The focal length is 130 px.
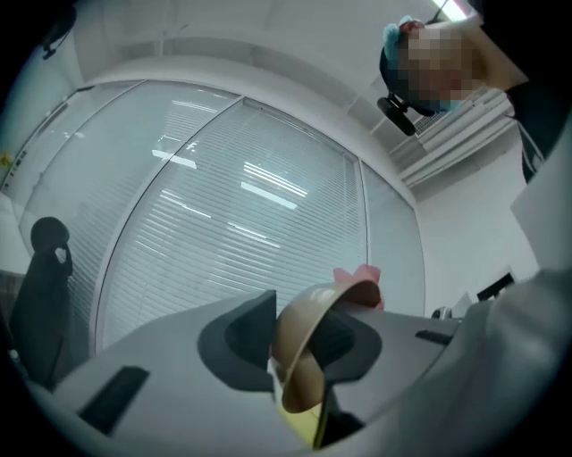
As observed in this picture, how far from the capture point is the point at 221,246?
43.3 centimetres

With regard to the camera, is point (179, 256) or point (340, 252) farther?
point (340, 252)

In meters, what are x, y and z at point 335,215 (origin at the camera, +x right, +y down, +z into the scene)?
(0.264, -0.064, 0.703)

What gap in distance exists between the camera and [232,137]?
1.968 ft

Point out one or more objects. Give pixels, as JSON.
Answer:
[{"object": "bowl", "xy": [309, 339]}]

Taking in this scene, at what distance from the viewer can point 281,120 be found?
0.834 meters

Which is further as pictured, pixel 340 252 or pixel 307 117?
pixel 307 117

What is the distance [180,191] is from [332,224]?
2.279 ft

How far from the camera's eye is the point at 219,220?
0.457 metres

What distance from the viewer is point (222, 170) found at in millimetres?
521

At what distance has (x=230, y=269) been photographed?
0.422 metres

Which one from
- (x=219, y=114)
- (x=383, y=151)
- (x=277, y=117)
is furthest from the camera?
(x=383, y=151)

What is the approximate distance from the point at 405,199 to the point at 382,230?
3.010ft

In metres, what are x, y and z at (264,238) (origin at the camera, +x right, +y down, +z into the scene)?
(-0.086, 0.043, 0.504)

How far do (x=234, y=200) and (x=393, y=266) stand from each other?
1.076 metres

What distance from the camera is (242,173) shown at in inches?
21.91

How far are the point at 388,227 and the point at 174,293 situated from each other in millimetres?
1297

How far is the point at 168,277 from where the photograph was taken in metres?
0.332
